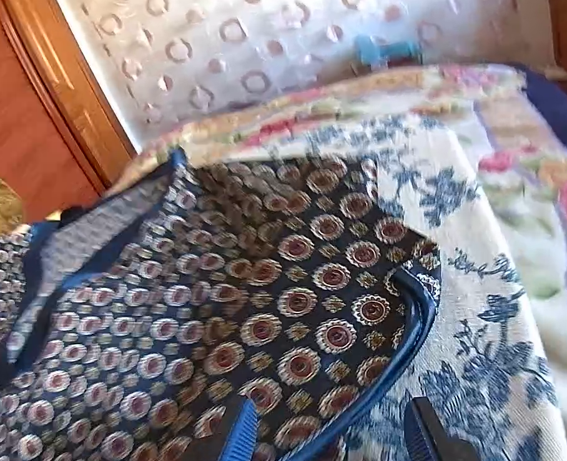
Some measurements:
1. The spot at (272,242) — depth?
226 millimetres
2. is the spot at (60,440) further away than 310 millimetres from cam
Yes or no?
No
3. At what distance from the camera does the spot at (276,414) appear?
143 millimetres
4. Estimate the distance from the camera to the spot at (173,223).
287 millimetres
